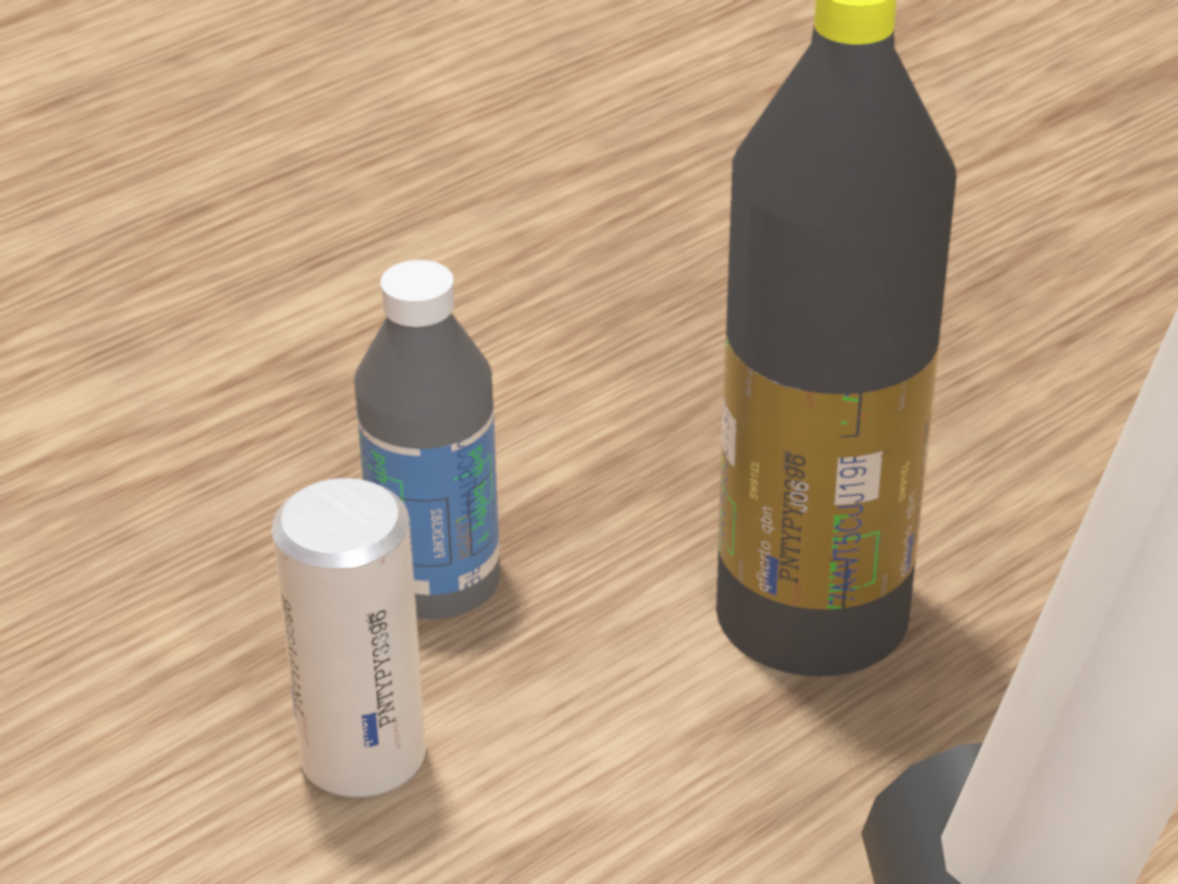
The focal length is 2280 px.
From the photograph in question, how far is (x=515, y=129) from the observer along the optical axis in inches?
54.23

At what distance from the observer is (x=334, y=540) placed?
2.859ft

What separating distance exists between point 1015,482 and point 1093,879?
1.595 feet

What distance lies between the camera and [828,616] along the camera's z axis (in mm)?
981

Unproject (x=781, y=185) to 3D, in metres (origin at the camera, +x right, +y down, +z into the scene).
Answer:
(0.073, -0.097, 0.866)

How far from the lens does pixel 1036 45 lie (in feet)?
4.774

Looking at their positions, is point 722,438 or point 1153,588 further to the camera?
point 722,438

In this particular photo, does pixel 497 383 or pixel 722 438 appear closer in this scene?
pixel 722 438

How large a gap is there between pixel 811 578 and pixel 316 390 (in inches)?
12.66

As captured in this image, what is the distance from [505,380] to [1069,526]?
0.296 m

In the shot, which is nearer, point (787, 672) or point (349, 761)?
point (349, 761)

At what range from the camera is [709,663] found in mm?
1010

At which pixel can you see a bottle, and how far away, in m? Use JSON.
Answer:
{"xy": [830, 352], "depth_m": 0.895}

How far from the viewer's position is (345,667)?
89.7 cm

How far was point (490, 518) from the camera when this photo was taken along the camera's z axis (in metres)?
1.020

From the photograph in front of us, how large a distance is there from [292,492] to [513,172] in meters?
0.312

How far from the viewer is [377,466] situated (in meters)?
0.989

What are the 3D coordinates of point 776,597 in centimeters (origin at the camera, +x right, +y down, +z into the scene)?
(8.1, 6.7, 98.1)
